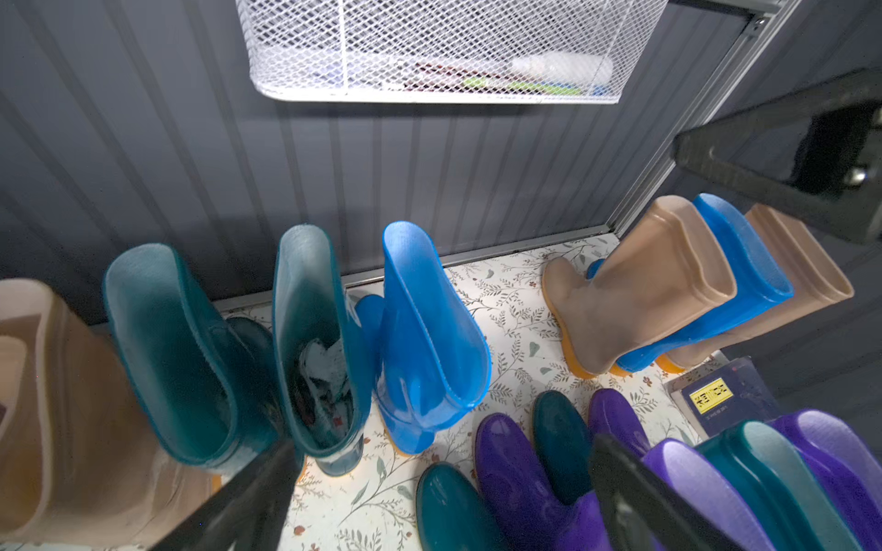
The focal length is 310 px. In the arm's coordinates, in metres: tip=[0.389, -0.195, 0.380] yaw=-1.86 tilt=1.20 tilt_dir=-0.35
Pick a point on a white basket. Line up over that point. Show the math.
White basket: pixel (329, 50)
Going straight down, the gripper lands at: (392, 537)
Error right in the picture ≈ -0.087 m
Error up in the picture ≈ 0.240 m
Picture right, in the arm's axes = (cos(yaw), sin(yaw)) = (cos(-1.86), sin(-1.86)) = (-0.285, -0.958)
Picture up, in the arm's axes = (-sin(yaw), cos(yaw)) = (0.958, -0.285)
Move = error right × picture right + error up × picture up = -0.087 × (-0.285, -0.958) + 0.240 × (0.958, -0.285) = (0.255, 0.015) m
New position = tip + move = (0.389, -0.195) + (0.255, 0.015) = (0.644, -0.180) m
Length of the move = √(0.255² + 0.015²) = 0.255 m
Already lined up (within 0.02 m)? 0.255 ≥ 0.02, so no
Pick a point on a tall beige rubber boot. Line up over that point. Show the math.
Tall beige rubber boot: pixel (663, 278)
Going straight down, the gripper lands at: (392, 537)
Error right in the picture ≈ 0.291 m
Error up in the picture ≈ 0.217 m
Picture right, in the arm's axes = (cos(yaw), sin(yaw)) = (cos(-1.86), sin(-1.86)) = (-0.285, -0.958)
Picture up, in the arm's axes = (-sin(yaw), cos(yaw)) = (0.958, -0.285)
Move = error right × picture right + error up × picture up = 0.291 × (-0.285, -0.958) + 0.217 × (0.958, -0.285) = (0.125, -0.341) m
New position = tip + move = (0.389, -0.195) + (0.125, -0.341) = (0.514, -0.536) m
Length of the move = √(0.125² + (-0.341)²) = 0.363 m
Already lined up (within 0.02 m)? 0.363 ≥ 0.02, so no
